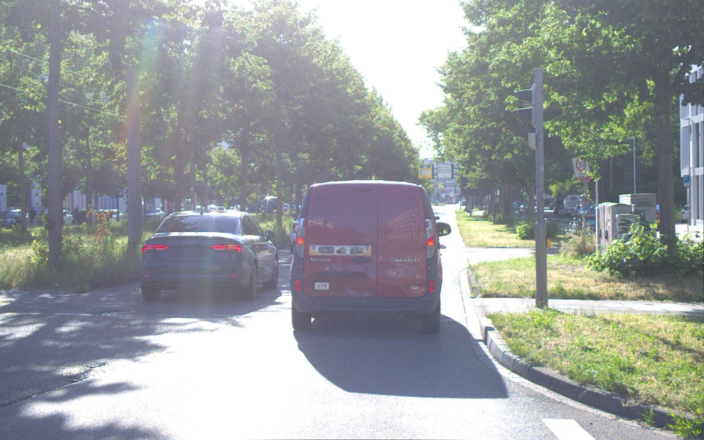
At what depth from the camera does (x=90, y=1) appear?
2362 cm

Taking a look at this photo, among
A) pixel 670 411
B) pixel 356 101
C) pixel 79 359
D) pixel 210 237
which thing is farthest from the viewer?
pixel 356 101

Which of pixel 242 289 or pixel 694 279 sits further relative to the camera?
pixel 694 279

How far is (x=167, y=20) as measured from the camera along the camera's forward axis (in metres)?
25.0

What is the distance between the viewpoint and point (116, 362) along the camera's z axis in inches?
463

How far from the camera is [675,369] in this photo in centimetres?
1060

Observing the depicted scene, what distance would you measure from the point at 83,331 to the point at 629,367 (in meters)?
6.91

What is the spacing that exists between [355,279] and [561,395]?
3.75 meters

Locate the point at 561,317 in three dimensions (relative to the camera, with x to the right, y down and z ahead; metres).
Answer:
(2.63, 1.26, 15.62)

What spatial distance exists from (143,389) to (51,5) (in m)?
14.8

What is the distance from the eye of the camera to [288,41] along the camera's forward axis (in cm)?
4162

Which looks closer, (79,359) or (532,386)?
(532,386)

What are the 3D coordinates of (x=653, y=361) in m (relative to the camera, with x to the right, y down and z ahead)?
(2.82, 1.34, 11.63)

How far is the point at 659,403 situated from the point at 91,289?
13.5 metres

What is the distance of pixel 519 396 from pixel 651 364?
1755mm

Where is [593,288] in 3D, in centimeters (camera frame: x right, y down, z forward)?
(399, 118, 2054)

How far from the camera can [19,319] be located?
52.8 ft

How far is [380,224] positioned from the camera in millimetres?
13717

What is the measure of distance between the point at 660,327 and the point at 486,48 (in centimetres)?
4835

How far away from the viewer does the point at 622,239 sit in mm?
25110

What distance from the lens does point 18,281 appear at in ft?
70.1

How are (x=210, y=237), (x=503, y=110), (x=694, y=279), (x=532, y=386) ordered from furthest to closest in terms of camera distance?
1. (x=503, y=110)
2. (x=694, y=279)
3. (x=210, y=237)
4. (x=532, y=386)

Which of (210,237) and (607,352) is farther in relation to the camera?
(210,237)
